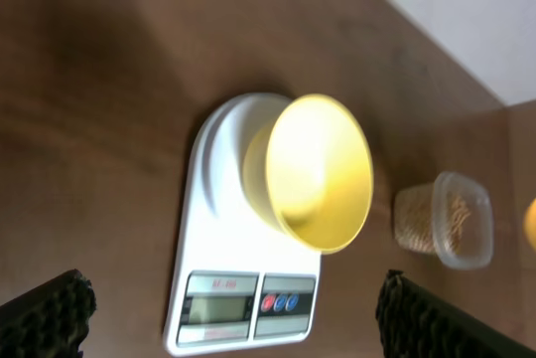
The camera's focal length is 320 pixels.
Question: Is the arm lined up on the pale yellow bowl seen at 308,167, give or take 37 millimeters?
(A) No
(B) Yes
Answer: (A) No

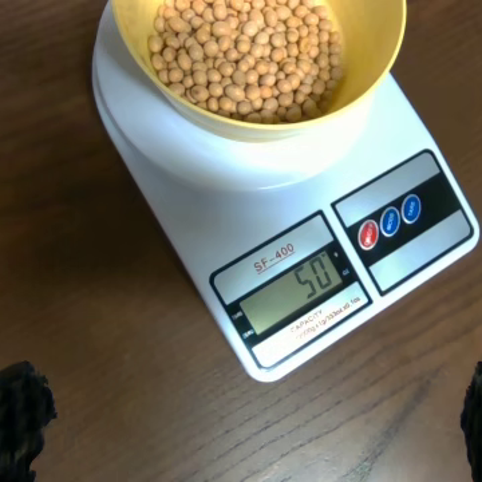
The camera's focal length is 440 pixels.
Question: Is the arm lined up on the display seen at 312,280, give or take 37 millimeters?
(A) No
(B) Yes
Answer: (A) No

